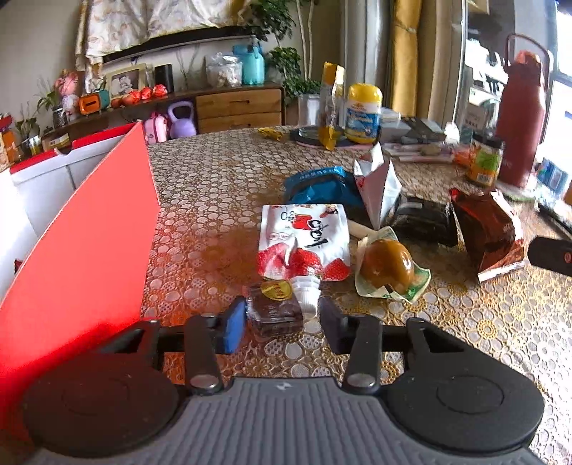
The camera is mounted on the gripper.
<question>Estimate how far from the lens the spot at pixel (303,236) is. I need it in inches.</question>
<answer>7.7</answer>
<question>In terms of distance to the camera, which is greater: the tabletop at pixel (222,200) or point (269,32)?</question>
<answer>point (269,32)</answer>
<question>Work out how far the spot at pixel (303,236) is from point (269,32). I need it in inches.</question>
<answer>62.8</answer>
<question>nearer the camera? point (444,259) or the small dark brown snack packet at pixel (274,313)</question>
<answer>small dark brown snack packet at pixel (274,313)</answer>
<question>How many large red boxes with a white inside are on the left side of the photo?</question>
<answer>There is one large red box with a white inside.</answer>
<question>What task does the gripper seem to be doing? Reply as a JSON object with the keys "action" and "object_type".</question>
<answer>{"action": "picking up", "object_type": "small packet"}</answer>
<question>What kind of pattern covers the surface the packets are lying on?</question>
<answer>A repeating small geometric, mosaic-like pattern</answer>
